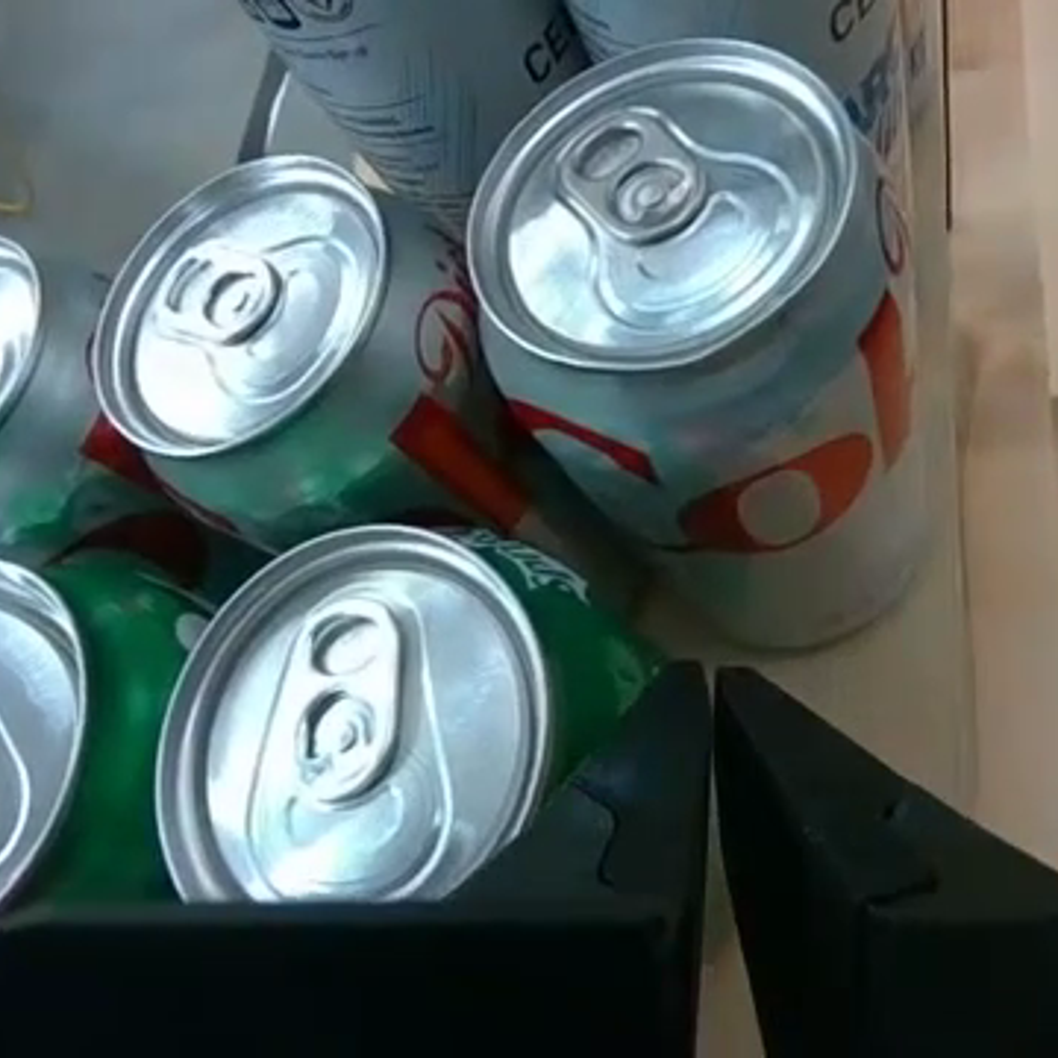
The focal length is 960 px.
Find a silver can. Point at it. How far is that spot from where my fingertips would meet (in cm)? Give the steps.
Where the fingertips would meet: at (710, 704), depth ≈ 11.0 cm
Silver can: at (689, 233), depth ≈ 12.3 cm
Ahead = object depth − fingertip depth = 12.3 − 11.0 = 1.3 cm
Right of the fingertips ≈ -0.2 cm
Down from the fingertips ≈ -5.8 cm
Total distance = √(ahead² + right² + down²) = √(1.3² + (-0.2)² + (-5.8)²) = 5.9 cm
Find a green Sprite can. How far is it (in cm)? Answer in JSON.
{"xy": [415, 674], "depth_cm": 11.1}
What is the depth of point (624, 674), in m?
0.123
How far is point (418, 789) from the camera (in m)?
0.106
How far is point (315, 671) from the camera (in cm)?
11.3
